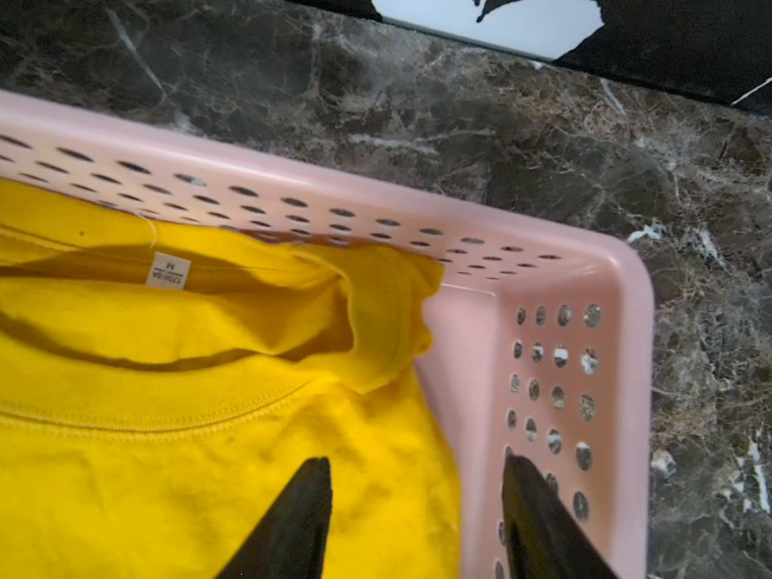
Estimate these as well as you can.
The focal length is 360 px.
Estimate the distance between the fingertips and the yellow shirt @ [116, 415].
1: 11 inches
2: 7 inches
3: 5 inches
3
lateral offset of the basket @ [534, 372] from the gripper fingers?
1: 2 inches to the right
2: 2 inches to the left
1
How far ahead along the tool axis is the basket from the TCP? A rough figure will do.
2 inches.
